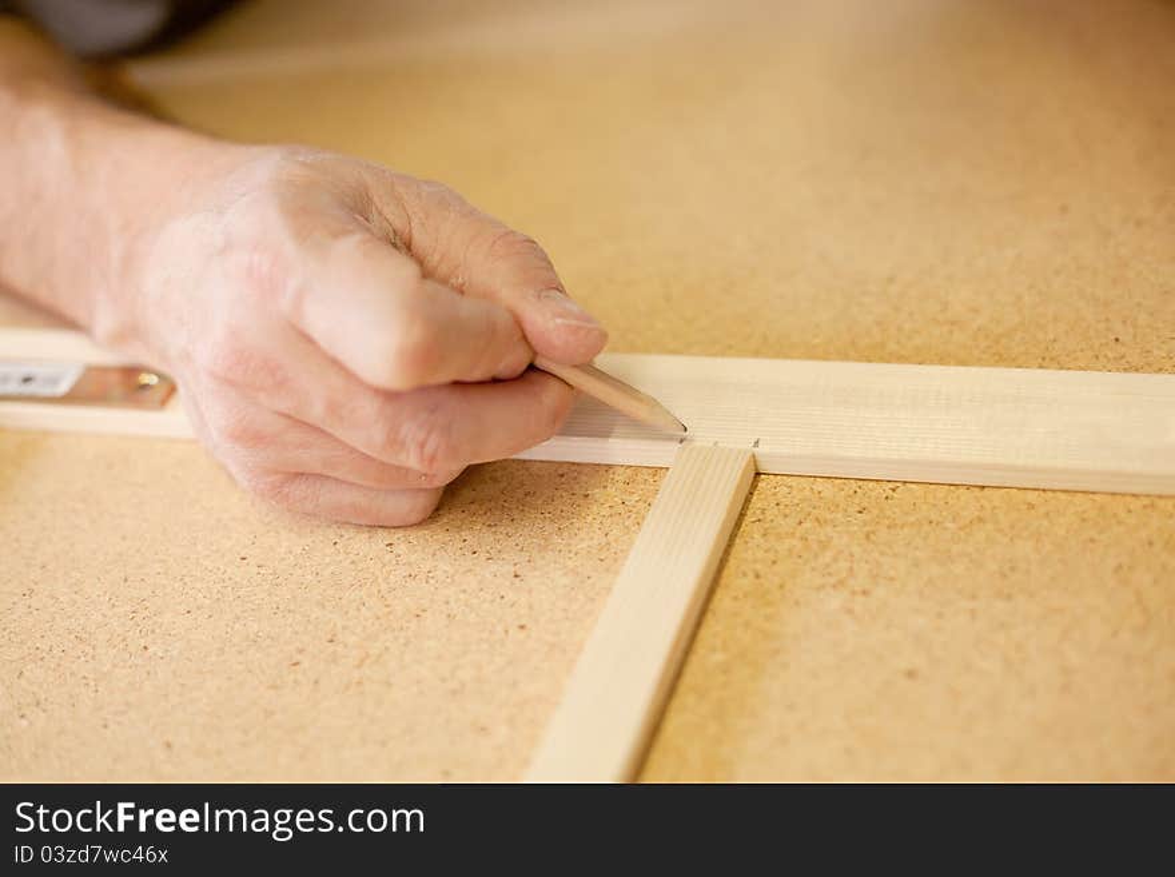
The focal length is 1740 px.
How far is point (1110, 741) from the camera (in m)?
0.33
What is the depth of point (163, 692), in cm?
36.8
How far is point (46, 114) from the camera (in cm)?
49.0
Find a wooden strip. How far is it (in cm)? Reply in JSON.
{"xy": [646, 621], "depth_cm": 35.8}
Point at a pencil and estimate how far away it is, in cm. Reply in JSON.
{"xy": [613, 394], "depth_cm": 38.9}
